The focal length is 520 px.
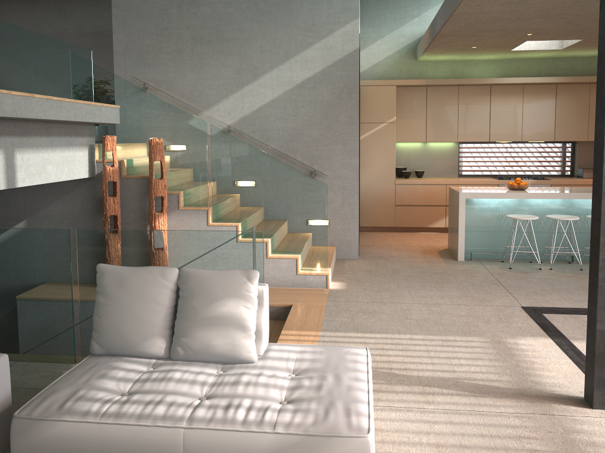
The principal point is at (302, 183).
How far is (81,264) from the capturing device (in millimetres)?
3668

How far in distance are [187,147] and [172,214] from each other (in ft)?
2.45

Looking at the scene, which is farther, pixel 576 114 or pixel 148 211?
pixel 576 114

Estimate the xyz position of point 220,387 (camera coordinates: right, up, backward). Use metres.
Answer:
(-0.40, -0.99, -2.52)

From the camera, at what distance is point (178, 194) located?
5.66 m

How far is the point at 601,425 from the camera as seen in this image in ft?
9.49

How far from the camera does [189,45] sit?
22.8ft

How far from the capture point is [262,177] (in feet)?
18.5

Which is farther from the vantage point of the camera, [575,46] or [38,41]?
[575,46]

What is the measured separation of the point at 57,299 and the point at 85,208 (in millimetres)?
2254

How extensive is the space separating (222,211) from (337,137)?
1.96 metres

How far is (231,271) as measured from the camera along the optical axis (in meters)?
2.93

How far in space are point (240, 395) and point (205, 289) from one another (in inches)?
25.0

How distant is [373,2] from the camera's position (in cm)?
920

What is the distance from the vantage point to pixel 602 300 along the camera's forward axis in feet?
9.87

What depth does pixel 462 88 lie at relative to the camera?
878 cm

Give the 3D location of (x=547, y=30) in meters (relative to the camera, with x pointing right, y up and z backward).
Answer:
(3.12, 1.94, -6.65)

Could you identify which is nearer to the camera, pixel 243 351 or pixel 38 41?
pixel 243 351

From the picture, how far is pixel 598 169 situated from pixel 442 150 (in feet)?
20.9

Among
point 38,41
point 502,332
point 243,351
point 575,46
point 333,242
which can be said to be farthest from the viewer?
point 575,46

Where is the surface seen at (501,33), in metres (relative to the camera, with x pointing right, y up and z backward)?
(2.58, 1.94, -6.78)

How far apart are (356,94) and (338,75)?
330 millimetres

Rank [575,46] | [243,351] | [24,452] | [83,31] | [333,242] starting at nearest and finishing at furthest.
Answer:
[24,452] < [243,351] < [333,242] < [575,46] < [83,31]
